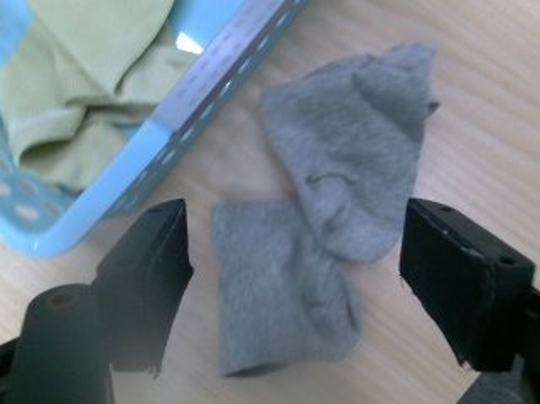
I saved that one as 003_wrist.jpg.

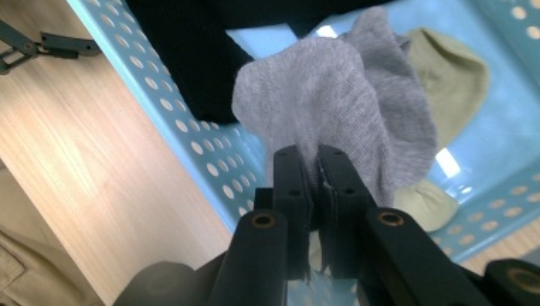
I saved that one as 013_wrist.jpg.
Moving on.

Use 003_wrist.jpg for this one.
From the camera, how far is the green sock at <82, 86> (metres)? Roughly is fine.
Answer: about 0.19 m
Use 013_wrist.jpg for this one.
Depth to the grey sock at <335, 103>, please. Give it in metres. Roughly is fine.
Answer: about 0.12 m
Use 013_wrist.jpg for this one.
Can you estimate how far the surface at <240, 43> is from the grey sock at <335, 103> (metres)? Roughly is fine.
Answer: about 0.14 m
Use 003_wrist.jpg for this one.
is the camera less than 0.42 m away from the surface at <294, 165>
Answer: yep
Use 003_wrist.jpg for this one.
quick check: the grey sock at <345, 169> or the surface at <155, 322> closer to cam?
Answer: the surface at <155, 322>
